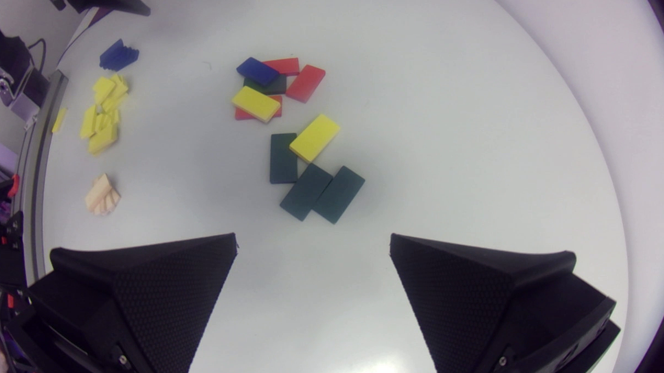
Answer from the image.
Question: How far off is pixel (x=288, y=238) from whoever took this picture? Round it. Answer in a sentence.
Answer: The distance from the camera to pixel (x=288, y=238) comes out to 18 cm.

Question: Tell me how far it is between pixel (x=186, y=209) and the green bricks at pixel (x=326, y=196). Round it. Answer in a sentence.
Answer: Pixel (x=186, y=209) and the green bricks at pixel (x=326, y=196) sit about 12 cm from each other.

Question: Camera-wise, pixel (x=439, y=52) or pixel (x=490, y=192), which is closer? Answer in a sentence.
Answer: Of pixel (x=439, y=52) and pixel (x=490, y=192), the camera is closer to pixel (x=490, y=192).

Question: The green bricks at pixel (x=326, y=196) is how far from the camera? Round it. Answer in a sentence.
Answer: The distance from the camera to the green bricks at pixel (x=326, y=196) comes out to 19 cm.

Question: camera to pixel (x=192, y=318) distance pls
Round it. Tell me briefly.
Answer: Pixel (x=192, y=318) is at a depth of 7 cm.

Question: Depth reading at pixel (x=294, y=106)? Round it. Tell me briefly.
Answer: The camera is separated from pixel (x=294, y=106) by 22 cm.

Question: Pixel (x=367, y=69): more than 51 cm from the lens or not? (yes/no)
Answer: no

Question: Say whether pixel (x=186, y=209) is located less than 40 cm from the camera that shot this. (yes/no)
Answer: yes

